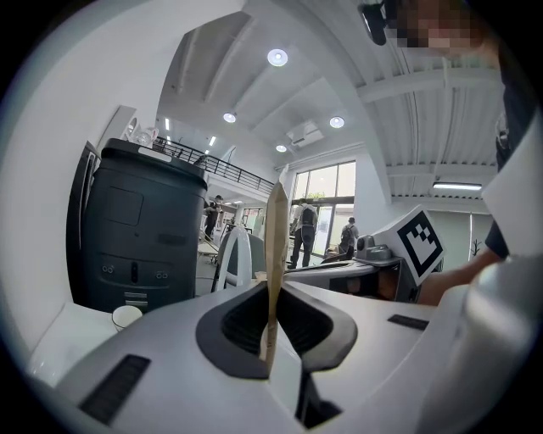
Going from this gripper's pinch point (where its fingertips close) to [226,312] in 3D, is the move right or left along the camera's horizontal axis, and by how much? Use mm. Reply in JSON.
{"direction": "left", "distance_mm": 31}

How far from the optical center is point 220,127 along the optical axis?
4.638m

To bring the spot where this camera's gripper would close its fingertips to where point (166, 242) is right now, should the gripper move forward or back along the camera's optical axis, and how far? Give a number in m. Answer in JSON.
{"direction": "forward", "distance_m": 0.325}

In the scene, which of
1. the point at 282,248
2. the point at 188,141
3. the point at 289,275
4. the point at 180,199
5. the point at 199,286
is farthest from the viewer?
the point at 188,141

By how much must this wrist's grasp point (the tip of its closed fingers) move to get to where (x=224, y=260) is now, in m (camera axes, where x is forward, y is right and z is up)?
(0.176, -0.119, -0.047)

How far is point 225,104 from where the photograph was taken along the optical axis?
150.42 inches

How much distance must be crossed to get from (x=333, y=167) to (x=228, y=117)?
4.905m

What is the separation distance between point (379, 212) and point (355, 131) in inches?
124.68

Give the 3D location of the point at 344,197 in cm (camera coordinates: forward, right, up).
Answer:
(469.3, 290.8, 85.0)

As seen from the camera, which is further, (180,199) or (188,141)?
(188,141)

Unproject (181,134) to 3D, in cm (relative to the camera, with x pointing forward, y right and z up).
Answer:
(431.9, -392.5, 367.2)

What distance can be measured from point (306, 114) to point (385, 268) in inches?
217.71

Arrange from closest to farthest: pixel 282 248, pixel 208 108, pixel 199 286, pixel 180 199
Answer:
pixel 282 248 < pixel 180 199 < pixel 199 286 < pixel 208 108

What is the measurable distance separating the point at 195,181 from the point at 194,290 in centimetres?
55.5

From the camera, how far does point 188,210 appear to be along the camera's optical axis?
506 millimetres

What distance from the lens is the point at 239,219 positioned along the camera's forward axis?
6675mm

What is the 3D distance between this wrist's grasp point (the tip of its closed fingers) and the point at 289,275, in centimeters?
3.6

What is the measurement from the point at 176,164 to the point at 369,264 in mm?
594

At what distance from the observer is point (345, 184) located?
4.703m

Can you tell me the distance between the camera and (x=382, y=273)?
10.3 centimetres

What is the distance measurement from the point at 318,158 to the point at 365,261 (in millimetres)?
6395

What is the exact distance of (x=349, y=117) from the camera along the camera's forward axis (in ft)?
11.160

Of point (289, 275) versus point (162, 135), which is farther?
point (162, 135)

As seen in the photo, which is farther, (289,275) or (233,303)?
(289,275)

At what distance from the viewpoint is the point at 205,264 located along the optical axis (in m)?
2.052

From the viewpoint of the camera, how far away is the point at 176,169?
1.419ft

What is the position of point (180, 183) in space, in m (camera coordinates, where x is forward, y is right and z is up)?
(0.463, -0.381, 0.146)
